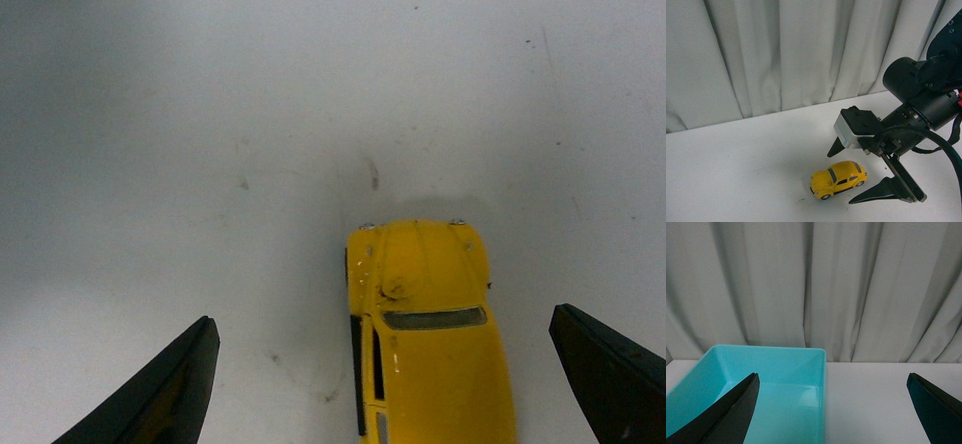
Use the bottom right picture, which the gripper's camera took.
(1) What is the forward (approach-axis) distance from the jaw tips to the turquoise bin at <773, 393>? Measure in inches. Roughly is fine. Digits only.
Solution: 9
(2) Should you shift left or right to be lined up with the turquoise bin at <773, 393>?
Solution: left
